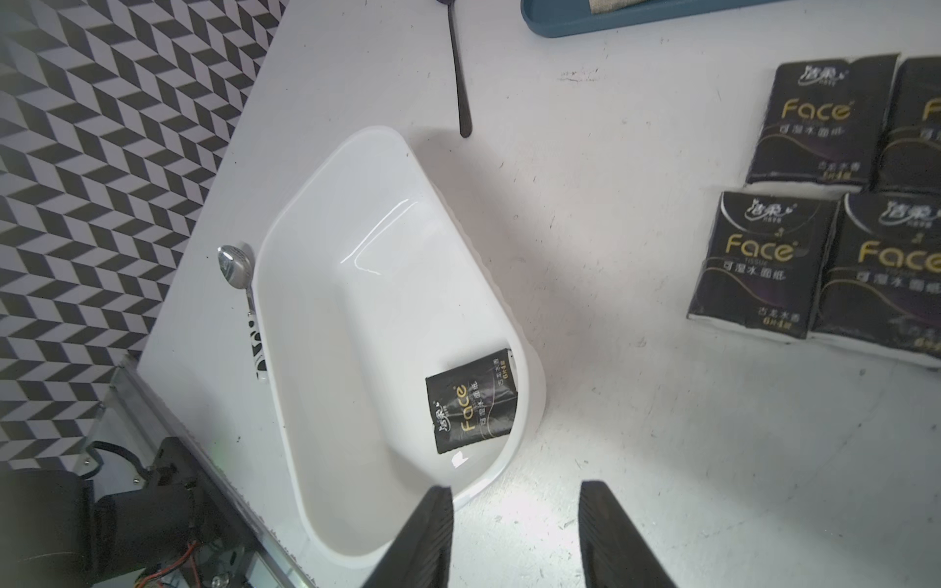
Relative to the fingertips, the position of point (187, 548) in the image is lower.
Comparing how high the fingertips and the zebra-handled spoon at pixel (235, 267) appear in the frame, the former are lower.
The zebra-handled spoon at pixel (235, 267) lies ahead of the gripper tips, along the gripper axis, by 273mm.
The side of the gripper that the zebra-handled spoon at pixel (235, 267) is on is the left.
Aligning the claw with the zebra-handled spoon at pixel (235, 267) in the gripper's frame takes 282mm to the left and 37mm down.
